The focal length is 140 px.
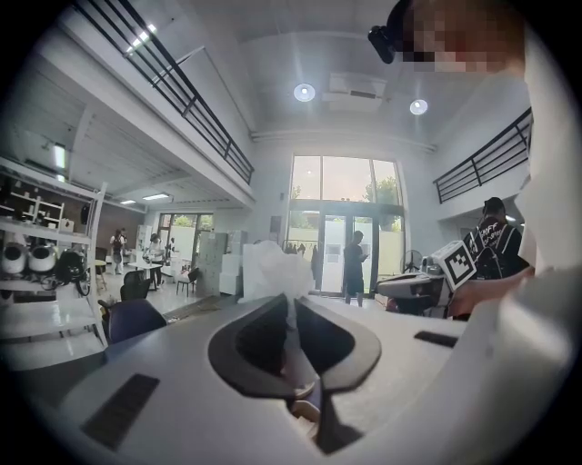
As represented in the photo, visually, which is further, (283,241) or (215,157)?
(283,241)

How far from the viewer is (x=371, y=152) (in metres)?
4.179

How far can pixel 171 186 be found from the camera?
297.3 centimetres

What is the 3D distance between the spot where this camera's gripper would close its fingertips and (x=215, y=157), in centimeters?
287.8

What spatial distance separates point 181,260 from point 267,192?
424.3 centimetres

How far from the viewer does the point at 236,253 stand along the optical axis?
366.2 centimetres

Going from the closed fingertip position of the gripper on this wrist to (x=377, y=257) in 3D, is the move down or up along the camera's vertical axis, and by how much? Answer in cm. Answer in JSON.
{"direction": "down", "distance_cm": 81.1}

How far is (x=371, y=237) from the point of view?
394.6 centimetres

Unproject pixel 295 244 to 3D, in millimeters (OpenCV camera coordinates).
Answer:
(163, 433, 3944)

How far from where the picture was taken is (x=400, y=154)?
388.8cm

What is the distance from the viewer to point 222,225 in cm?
425.9

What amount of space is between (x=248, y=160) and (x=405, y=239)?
5.819 meters

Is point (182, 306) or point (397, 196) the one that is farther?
point (397, 196)

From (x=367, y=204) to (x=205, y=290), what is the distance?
5756 mm

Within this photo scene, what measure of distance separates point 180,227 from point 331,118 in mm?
7157

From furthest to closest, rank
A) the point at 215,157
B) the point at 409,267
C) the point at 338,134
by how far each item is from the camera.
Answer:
the point at 338,134 → the point at 409,267 → the point at 215,157

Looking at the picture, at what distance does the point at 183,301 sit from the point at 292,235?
3.610 metres

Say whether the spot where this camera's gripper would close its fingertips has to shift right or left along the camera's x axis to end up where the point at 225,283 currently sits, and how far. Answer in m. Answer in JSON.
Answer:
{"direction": "left", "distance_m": 1.767}

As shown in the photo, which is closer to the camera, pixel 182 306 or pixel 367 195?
pixel 182 306

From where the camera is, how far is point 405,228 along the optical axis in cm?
371.4

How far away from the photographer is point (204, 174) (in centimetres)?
208.6

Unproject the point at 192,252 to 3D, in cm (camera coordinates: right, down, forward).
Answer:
(-367.6, 84.4, 454.1)

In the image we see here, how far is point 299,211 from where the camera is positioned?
14.167 feet

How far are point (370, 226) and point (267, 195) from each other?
340.4cm

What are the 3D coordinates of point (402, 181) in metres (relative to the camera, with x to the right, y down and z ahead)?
(3.924, -1.698, 3.835)

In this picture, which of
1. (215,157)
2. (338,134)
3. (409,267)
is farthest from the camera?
(338,134)

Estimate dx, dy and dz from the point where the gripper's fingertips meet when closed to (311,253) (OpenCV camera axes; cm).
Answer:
(63.8, 65.5, 385.5)
